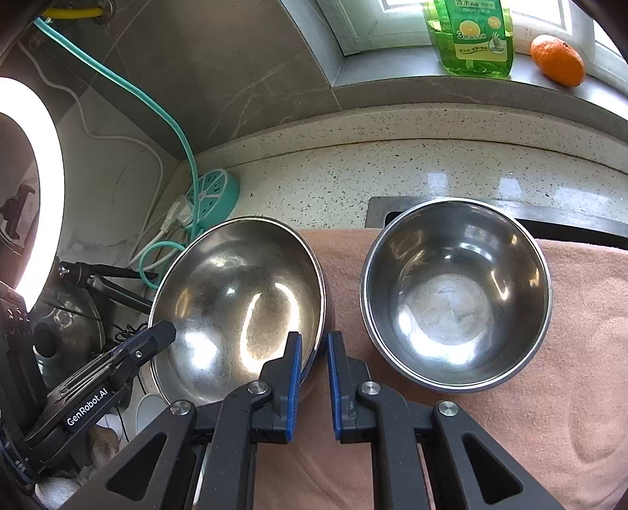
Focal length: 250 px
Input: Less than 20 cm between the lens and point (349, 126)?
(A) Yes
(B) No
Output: B
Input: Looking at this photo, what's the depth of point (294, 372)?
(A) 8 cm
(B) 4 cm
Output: A
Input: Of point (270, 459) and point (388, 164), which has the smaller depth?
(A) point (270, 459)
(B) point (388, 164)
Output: A
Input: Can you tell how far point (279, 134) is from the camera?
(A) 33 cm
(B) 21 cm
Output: A
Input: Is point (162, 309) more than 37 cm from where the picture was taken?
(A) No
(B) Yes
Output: A
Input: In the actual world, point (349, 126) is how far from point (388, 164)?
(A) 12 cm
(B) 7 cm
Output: B
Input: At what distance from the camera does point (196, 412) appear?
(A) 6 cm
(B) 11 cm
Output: A
